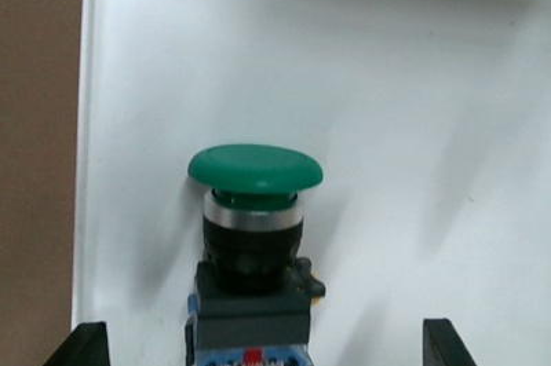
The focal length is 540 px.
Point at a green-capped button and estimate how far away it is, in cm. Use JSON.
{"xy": [259, 171], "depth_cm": 14.6}
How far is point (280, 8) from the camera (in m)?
0.168
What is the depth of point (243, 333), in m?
0.146
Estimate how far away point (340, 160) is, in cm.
18.2
